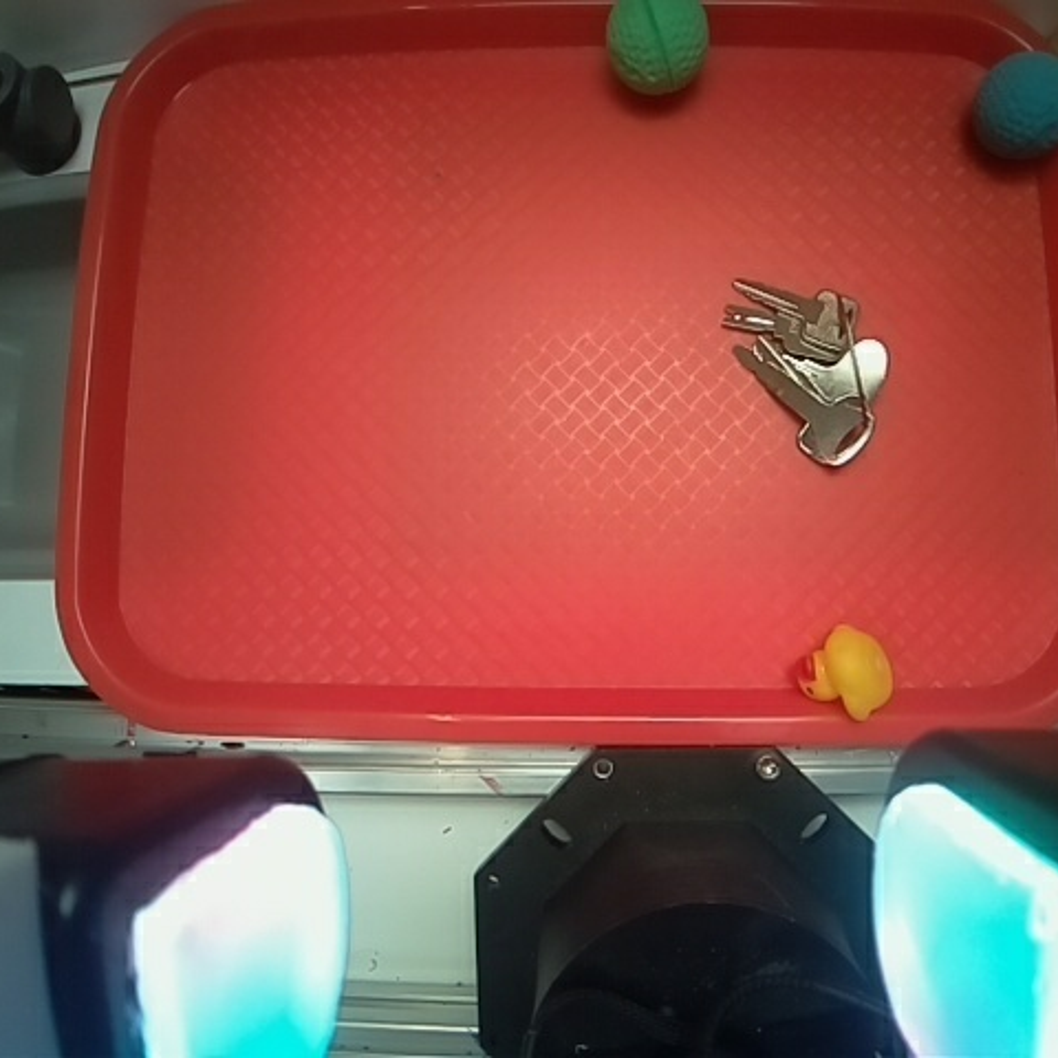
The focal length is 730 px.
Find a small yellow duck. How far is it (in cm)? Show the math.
Position in the image: (851, 668)
Endpoints: (813, 652), (891, 693)
Size in pixels = √((891 − 813)² + (693 − 652)²) = 88 px
Actual size ≈ 3.0 cm
Depth = focal length × actual size ÷ size in pixels = 730 × 3.0 ÷ 88 = 24.9 cm
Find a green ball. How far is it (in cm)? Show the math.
Position in the image: (657, 40)
Endpoints: (609, 48), (706, 48)
Size in pixels = 706 − 609 = 97 px
Actual size ≈ 3.7 cm
Depth = focal length × actual size ÷ size in pixels = 730 × 3.7 ÷ 97 = 27.8 cm
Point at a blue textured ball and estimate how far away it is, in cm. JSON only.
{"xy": [1028, 104], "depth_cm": 24.9}
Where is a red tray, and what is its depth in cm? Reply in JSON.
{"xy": [102, 441], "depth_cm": 26.9}
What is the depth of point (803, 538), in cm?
26.6
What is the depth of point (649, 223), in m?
0.276
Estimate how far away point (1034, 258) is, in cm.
27.1
